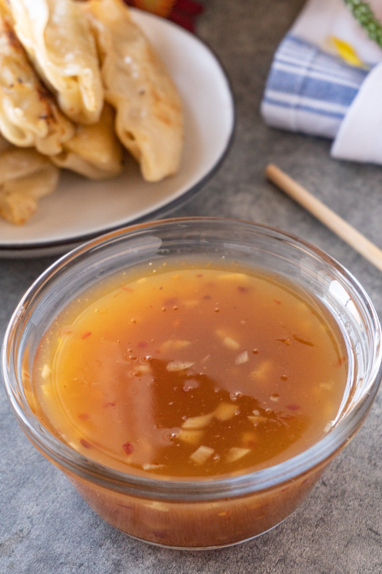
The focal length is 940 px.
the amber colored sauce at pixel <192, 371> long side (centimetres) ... 9
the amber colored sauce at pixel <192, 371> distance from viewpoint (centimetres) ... 27
